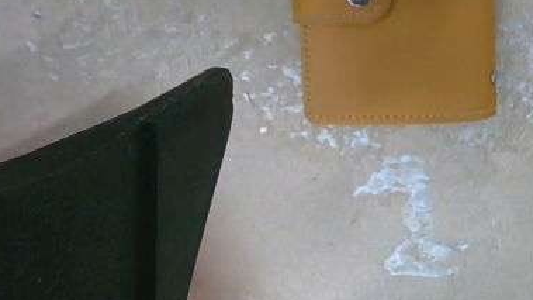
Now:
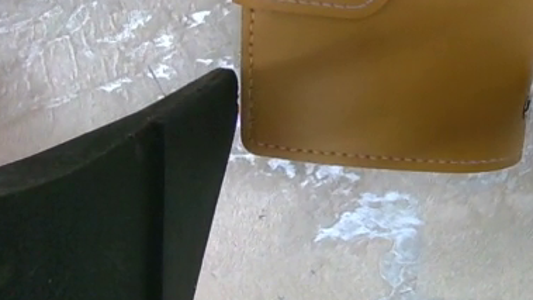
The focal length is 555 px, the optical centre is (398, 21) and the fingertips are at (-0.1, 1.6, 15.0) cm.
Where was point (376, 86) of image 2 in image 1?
[386, 68]
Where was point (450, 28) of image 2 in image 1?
[431, 25]
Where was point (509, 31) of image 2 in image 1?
[472, 24]
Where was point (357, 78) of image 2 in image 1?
[374, 63]
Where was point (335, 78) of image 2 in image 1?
[359, 64]
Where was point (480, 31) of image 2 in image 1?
[450, 26]
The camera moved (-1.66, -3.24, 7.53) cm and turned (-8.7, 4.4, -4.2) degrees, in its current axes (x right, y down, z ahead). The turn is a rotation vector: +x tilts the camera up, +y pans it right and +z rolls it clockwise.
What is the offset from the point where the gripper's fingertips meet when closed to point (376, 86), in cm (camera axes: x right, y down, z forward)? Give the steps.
Same point in image 1: (386, 68)
Lens distortion: small
With the camera's turn undone = (386, 68) rotated by (8.7, -4.4, 4.2) degrees = (343, -19)
Disparity in y = -19 - 86 = -105 px
Pixels from centre = -19 - 21 = -40 px
Depth = (focal length * move down - pixels from centre * move ahead) / disparity = (555 * (-3.24) - (-40) * 7.53) / (-105) = (-1798.2 - (-301.2)) / (-105) = -1497 / (-105) = 14.3 cm
Right of the camera = (x - centre x) * depth / focal length = (376 - 398) * 14.3 / 555 = -0.6 cm
Down from the camera = (y - centre y) * depth / focal length = (86 - 21) * 14.3 / 555 = 1.7 cm
Offset = (right, down, depth) - fingertips = (-0.6, 1.7, 14.3) - (-0.1, 1.6, 15.0) = (-0.5, 0.1, -0.7) cm
Between the fingers? yes
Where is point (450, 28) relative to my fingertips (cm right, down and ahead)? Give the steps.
Same point in image 1: (431, 25)
Lens distortion: small
With the camera's turn undone = (431, 25) rotated by (8.7, -4.4, 4.2) degrees = (391, -59)
Disparity in y = -59 - 28 = -87 px
Pixels from centre = -59 - 21 = -80 px
Depth = (focal length * move down - pixels from centre * move ahead) / disparity = (555 * (-3.24) - (-80) * 7.53) / (-87) = (-1798.2 - (-602.4)) / (-87) = -1195.8 / (-87) = 13.7 cm
Right of the camera = (x - centre x) * depth / focal length = (450 - 398) * 13.7 / 555 = 1.3 cm
Down from the camera = (y - centre y) * depth / focal length = (28 - 21) * 13.7 / 555 = 0.2 cm
Offset = (right, down, depth) - fingertips = (1.3, 0.2, 13.7) - (-0.1, 1.6, 15.0) = (1.4, -1.4, -1.3) cm
Between the fingers? maybe
